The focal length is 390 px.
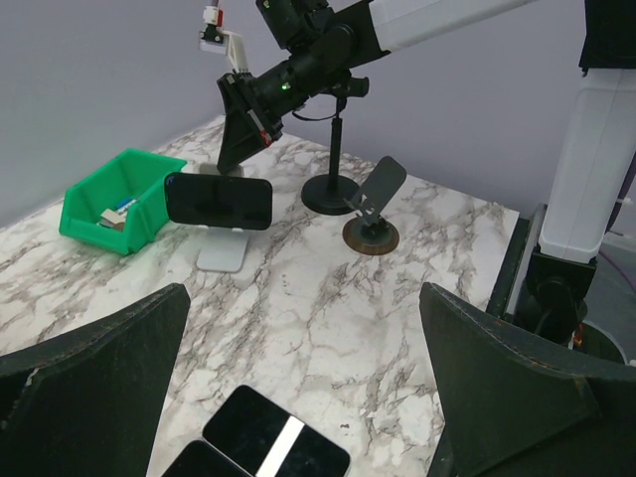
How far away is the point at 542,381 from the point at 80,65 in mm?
789

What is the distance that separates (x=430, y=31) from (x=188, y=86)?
64.2cm

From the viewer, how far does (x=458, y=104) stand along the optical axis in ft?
2.317

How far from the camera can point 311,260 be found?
1.976ft

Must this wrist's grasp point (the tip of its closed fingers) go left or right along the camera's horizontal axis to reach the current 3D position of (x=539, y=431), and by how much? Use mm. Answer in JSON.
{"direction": "right", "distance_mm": 46}

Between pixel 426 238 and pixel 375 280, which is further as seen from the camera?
pixel 426 238

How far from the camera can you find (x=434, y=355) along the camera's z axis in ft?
0.428

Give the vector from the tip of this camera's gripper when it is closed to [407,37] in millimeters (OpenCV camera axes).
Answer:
(91, -220, 229)

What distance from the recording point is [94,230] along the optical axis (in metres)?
0.563

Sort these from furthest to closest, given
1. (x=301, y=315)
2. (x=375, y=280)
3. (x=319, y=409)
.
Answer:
(x=375, y=280)
(x=301, y=315)
(x=319, y=409)

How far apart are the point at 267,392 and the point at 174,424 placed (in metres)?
0.103

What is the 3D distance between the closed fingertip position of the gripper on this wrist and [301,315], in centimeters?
38.3

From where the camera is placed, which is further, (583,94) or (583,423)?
(583,94)

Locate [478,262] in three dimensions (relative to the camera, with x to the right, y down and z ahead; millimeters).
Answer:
(250, 31, 618)

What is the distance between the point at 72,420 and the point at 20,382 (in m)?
0.019

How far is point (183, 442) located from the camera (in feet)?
1.302

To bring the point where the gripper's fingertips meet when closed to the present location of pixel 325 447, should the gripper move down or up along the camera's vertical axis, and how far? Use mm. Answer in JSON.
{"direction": "down", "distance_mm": 189}

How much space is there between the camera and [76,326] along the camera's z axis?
492 millimetres

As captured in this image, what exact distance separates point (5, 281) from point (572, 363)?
67.8 centimetres

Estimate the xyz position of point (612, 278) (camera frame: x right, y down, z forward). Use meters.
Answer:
(0.455, 0.055, 0.601)

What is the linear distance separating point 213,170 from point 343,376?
1.074ft

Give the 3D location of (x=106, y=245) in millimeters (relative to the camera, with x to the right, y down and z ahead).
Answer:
(-311, 4, 561)

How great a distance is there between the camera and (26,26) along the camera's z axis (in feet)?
1.829

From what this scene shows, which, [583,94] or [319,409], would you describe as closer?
[583,94]

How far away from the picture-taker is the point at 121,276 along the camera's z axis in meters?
0.558

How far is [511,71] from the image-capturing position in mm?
634

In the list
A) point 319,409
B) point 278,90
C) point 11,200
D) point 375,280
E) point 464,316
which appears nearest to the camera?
point 464,316
